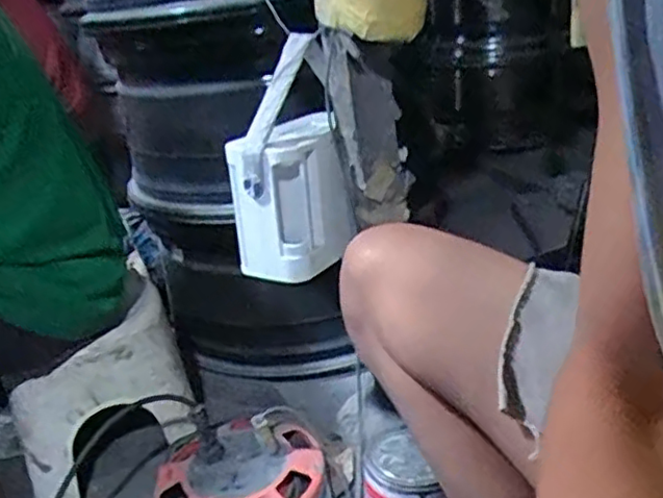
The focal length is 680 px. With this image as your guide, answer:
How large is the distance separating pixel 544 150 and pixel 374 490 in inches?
42.27

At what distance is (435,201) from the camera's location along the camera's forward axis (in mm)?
1522

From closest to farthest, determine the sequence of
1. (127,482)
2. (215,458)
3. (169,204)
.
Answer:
1. (215,458)
2. (127,482)
3. (169,204)

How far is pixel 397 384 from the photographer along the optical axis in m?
0.555

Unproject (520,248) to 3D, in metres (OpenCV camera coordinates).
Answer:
(0.412, -0.001, 1.487)

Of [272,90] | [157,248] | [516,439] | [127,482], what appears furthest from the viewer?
[157,248]

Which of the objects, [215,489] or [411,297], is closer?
[411,297]

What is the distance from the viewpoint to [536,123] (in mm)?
1586

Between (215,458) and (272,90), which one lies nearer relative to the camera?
(272,90)

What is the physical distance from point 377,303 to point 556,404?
0.201 metres

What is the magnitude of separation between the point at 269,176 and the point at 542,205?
960 mm

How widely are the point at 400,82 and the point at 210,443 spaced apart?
47.3cm

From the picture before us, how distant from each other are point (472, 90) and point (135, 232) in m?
0.901

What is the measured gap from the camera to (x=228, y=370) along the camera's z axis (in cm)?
110.7

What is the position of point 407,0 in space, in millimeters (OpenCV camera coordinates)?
(71, -233, 643)

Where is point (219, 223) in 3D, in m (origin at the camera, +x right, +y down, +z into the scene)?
(-0.163, -0.037, 0.991)

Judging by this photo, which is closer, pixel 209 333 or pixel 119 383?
pixel 119 383

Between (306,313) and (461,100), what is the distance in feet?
2.727

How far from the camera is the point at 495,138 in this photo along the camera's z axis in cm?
160.0

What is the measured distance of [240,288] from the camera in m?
1.044

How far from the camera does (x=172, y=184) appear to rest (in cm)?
98.5

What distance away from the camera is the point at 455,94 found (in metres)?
1.717

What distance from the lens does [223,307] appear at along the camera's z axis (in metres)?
1.060
